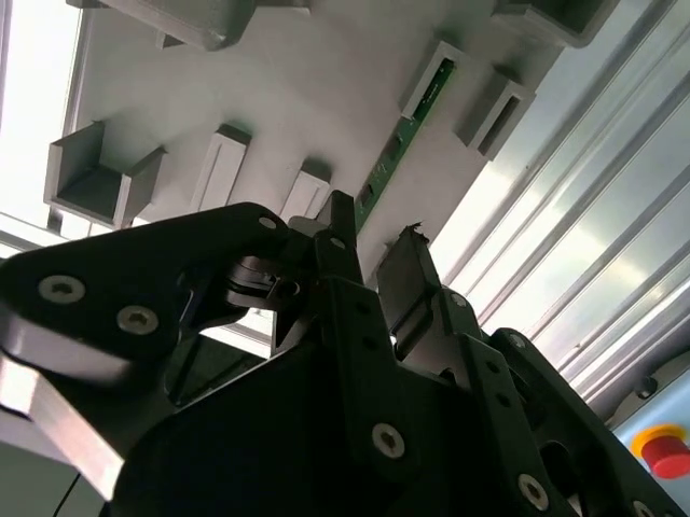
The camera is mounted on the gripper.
Distance of the point at (x=584, y=95) from the lens? Measure in cm. Leave out the unit. 21.9
How far from the point at (x=522, y=281) is the point at (x=263, y=95)? Measure in cm. Leave out the unit. 19.7
Please tell me whether the point at (x=522, y=281) or the point at (x=263, y=95) is farther from the camera. point at (x=522, y=281)
Which sits in front relative to the camera, the point at (x=606, y=458) or the point at (x=604, y=27)? point at (x=606, y=458)
